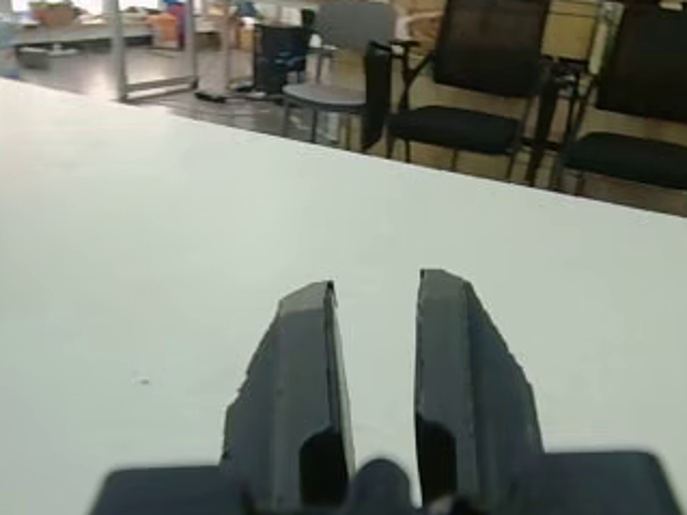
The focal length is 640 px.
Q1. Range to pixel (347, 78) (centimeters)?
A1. Roughly 299.1 centimeters from the viewpoint.

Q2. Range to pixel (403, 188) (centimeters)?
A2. Roughly 55.7 centimeters from the viewpoint.

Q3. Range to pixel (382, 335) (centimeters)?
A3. Roughly 32.4 centimeters from the viewpoint.

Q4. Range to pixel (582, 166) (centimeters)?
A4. Roughly 226.1 centimeters from the viewpoint.

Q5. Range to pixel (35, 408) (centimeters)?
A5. Roughly 25.6 centimeters from the viewpoint.

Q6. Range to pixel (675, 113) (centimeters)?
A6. Roughly 230.3 centimeters from the viewpoint.

